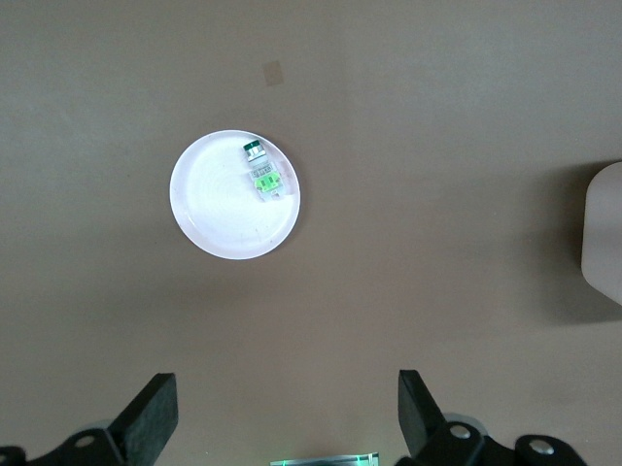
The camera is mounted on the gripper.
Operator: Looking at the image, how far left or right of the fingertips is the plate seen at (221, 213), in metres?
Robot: 0.127 m to the left
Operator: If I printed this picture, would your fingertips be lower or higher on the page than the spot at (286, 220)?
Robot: lower
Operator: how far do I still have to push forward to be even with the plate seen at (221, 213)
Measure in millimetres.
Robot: 396 mm
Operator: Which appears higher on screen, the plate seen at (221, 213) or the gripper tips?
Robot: the plate seen at (221, 213)
